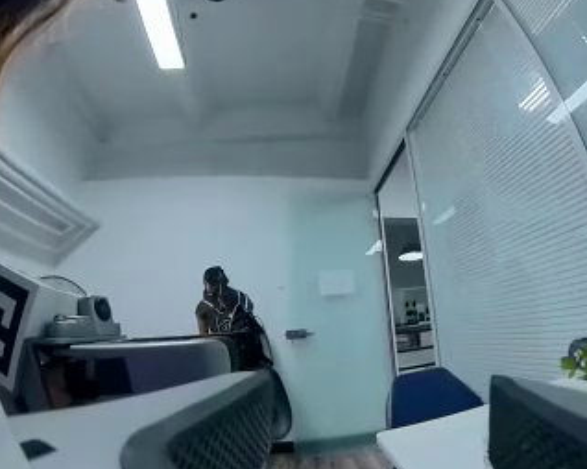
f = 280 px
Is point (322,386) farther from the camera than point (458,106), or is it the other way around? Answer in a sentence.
I think point (322,386).
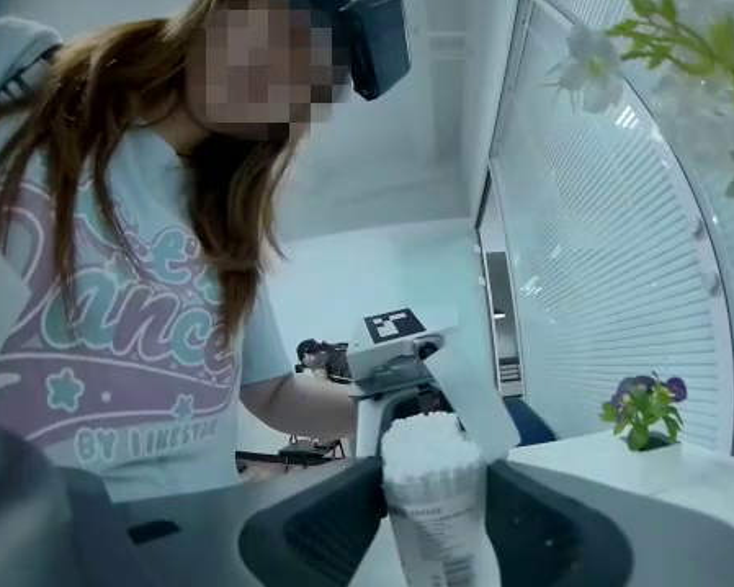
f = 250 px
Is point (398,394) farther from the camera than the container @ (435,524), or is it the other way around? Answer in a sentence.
I think point (398,394).
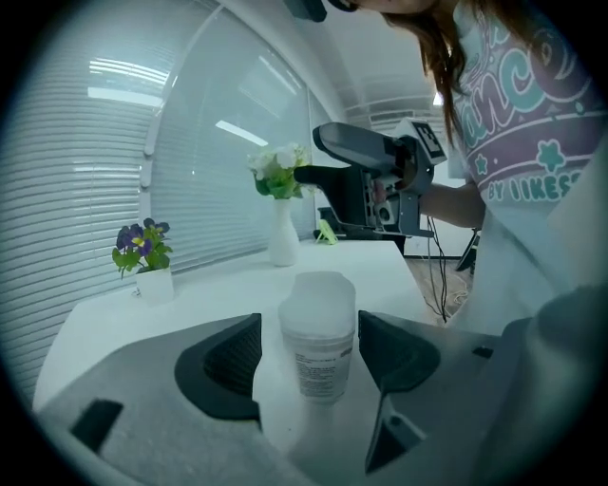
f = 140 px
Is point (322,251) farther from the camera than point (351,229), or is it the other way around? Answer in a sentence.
I think point (351,229).
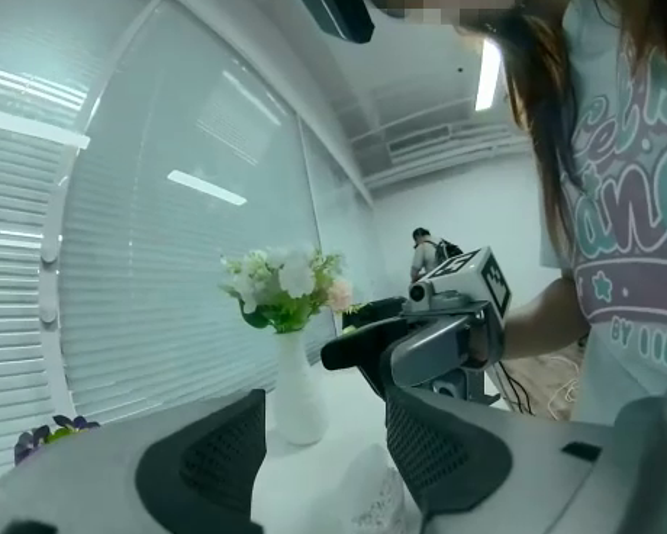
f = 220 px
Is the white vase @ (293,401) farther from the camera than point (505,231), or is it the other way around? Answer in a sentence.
I think point (505,231).
